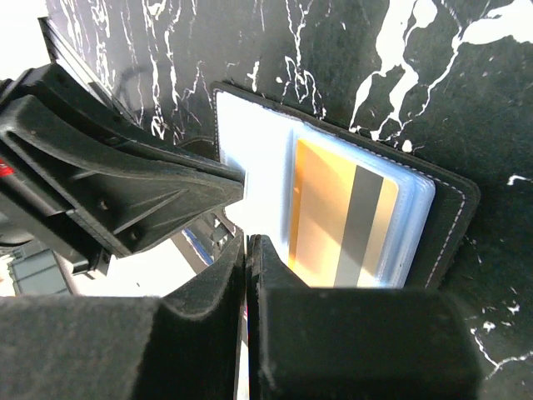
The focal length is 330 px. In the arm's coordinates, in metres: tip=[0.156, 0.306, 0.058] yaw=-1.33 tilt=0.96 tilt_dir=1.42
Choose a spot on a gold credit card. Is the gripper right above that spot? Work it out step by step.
Gold credit card: at (343, 202)
Spot straight below the gripper: (309, 212)
Error right in the image ≈ 0.021 m
Error up in the image ≈ 0.018 m
Image right, in the arm's axes = (cos(yaw), sin(yaw)) = (cos(-1.33), sin(-1.33)) = (0.238, -0.971)
Image up, in the arm's axes = (-sin(yaw), cos(yaw)) = (0.971, 0.238)
Move = error right × image right + error up × image up = 0.021 × (0.238, -0.971) + 0.018 × (0.971, 0.238) = (0.022, -0.016) m
Goal = tip + move = (0.156, 0.306) + (0.022, -0.016) = (0.178, 0.290) m
Distance to move = √(0.022² + (-0.016)²) = 0.027 m
Lined up (within 0.02 m)? 0.027 ≥ 0.02, so no
